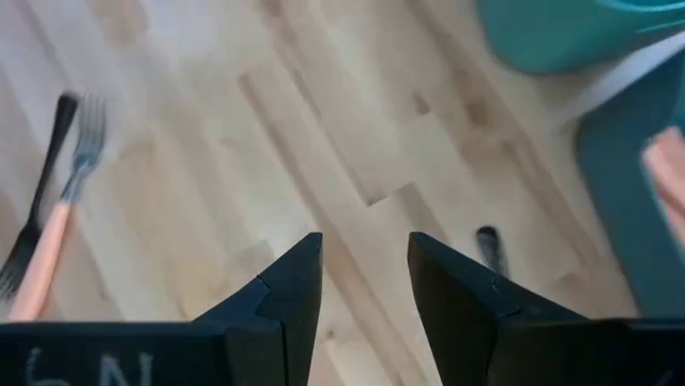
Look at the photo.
> Looking at this frame, should the TCP go left to align with the teal bin located at x=550, y=35? True or false?
false
> Estimate the left/right move needed to align the gripper with the orange-handled fork located at x=32, y=294.
26.4 centimeters to the left
> Would a 20 centimeters advance of the TCP along its approach vector fall short of the teal bin located at x=550, y=35? True or false?
false
> For the gripper to line up with the teal bin located at x=550, y=35, what vertical move in the gripper's frame is needed?
7.2 centimeters up
